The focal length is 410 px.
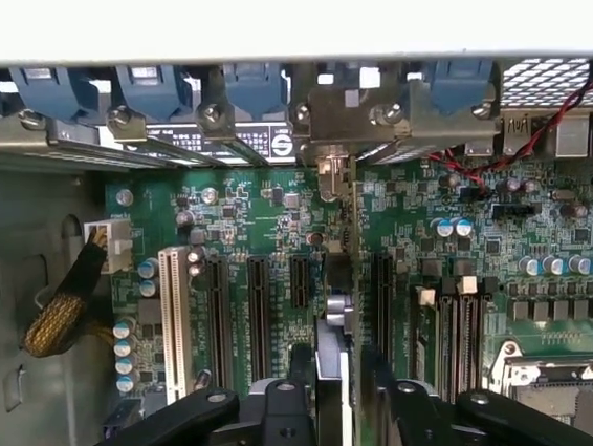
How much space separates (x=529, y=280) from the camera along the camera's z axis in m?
0.206

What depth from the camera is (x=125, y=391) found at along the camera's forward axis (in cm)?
20.8

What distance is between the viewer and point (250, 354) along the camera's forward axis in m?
0.209

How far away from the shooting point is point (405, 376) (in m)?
0.210

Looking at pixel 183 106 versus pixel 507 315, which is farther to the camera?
pixel 507 315

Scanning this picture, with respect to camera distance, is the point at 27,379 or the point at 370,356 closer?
the point at 370,356

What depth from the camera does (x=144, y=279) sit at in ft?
0.676

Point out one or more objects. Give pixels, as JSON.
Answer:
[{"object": "gpu", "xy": [331, 347]}]

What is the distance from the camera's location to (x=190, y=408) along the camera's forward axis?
9.4 cm

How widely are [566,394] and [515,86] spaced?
0.557 feet

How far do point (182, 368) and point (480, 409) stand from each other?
0.480 feet

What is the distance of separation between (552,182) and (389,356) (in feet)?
0.392

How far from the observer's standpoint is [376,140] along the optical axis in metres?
0.096

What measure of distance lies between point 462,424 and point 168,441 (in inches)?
2.62

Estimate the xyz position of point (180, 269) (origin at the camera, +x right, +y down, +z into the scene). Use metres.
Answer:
(-0.055, 0.022, 0.196)

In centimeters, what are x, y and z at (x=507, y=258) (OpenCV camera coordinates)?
(10.7, 1.8, 20.5)

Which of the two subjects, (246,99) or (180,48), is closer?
(180,48)

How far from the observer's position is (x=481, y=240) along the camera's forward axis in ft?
0.672
